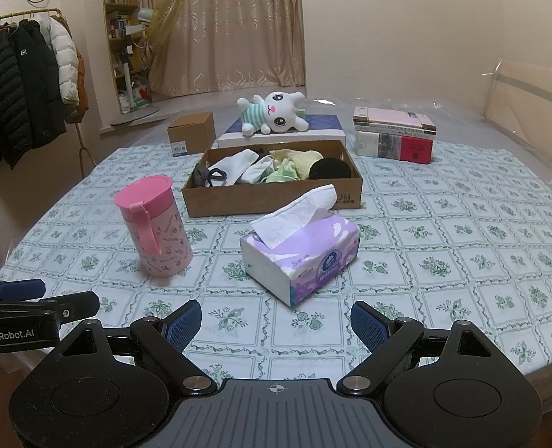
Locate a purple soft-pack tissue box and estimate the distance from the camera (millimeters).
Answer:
[306, 259], 308 millimeters

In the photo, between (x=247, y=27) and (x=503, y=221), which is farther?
(x=247, y=27)

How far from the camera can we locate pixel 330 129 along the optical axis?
734 millimetres

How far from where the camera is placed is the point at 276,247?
1.055ft

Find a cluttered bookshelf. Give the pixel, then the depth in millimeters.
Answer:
(123,40), 1349 millimeters

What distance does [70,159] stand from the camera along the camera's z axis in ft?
4.547

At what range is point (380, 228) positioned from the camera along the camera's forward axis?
17.52 inches

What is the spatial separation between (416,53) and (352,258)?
1493mm

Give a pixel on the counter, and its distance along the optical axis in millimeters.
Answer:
(459, 221), 441 millimeters

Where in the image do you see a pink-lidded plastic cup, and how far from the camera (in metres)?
(155, 230), 0.343 metres

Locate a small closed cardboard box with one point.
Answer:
(192, 132)

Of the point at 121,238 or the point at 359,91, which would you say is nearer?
the point at 121,238

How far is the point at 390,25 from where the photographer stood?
111.7cm

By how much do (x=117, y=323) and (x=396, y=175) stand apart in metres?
0.635

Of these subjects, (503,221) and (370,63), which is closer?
(503,221)

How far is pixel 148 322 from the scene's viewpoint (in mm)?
83

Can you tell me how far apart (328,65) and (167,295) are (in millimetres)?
1451

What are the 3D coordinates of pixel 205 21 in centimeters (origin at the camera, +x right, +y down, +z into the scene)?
(-58.1, -170.8, 175.0)

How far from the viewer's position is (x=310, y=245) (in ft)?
1.055

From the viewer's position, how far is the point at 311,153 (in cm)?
56.7

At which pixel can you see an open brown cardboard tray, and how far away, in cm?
(273, 201), 49.1 cm

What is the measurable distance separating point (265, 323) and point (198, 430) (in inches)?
11.27

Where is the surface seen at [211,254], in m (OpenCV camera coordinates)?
(-0.104, 0.048, 0.429)
